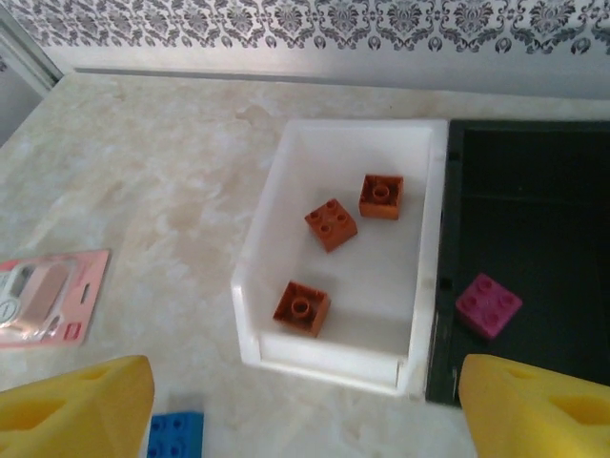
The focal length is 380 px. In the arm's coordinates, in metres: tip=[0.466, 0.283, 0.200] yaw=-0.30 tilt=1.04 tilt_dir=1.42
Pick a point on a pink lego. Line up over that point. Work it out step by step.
Pink lego: pixel (486, 305)
Where the gripper would land: (375, 435)
Gap right in the picture ≈ 0.083 m
Gap up in the picture ≈ 0.072 m
Picture right, in the arm's axes = (cos(yaw), sin(yaw)) = (cos(-0.30), sin(-0.30)) = (0.955, -0.296)
Picture up, in the arm's axes = (-sin(yaw), cos(yaw)) = (0.296, 0.955)
Move = gap right × picture right + gap up × picture up = 0.083 × (0.955, -0.296) + 0.072 × (0.296, 0.955) = (0.101, 0.044) m
New position = tip + move = (0.466, 0.283) + (0.101, 0.044) = (0.567, 0.327) m
Distance to move = √(0.101² + 0.044²) = 0.110 m
Lined up before moving (within 0.02 m)? 0.110 ≥ 0.02, so no
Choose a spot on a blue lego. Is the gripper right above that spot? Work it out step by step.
Blue lego: pixel (176, 433)
Where the gripper would land: (375, 435)
Gap right in the picture ≈ -0.132 m
Gap up in the picture ≈ 0.002 m
Picture right, in the arm's axes = (cos(yaw), sin(yaw)) = (cos(-0.30), sin(-0.30)) = (0.955, -0.296)
Picture up, in the arm's axes = (-sin(yaw), cos(yaw)) = (0.296, 0.955)
Move = gap right × picture right + gap up × picture up = -0.132 × (0.955, -0.296) + 0.002 × (0.296, 0.955) = (-0.125, 0.041) m
New position = tip + move = (0.466, 0.283) + (-0.125, 0.041) = (0.341, 0.324) m
Distance to move = √((-0.125)² + 0.041²) = 0.132 m
Lined up (within 0.02 m)? 0.132 ≥ 0.02, so no
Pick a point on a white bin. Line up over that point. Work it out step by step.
White bin: pixel (396, 264)
Where the gripper would land: (375, 435)
Gap right in the picture ≈ 0.029 m
Gap up in the picture ≈ 0.119 m
Picture right, in the arm's axes = (cos(yaw), sin(yaw)) = (cos(-0.30), sin(-0.30)) = (0.955, -0.296)
Picture up, in the arm's axes = (-sin(yaw), cos(yaw)) = (0.296, 0.955)
Move = gap right × picture right + gap up × picture up = 0.029 × (0.955, -0.296) + 0.119 × (0.296, 0.955) = (0.063, 0.105) m
New position = tip + move = (0.466, 0.283) + (0.063, 0.105) = (0.529, 0.388) m
Distance to move = √(0.063² + 0.105²) = 0.122 m
Lined up before moving (within 0.02 m)? 0.122 ≥ 0.02, so no
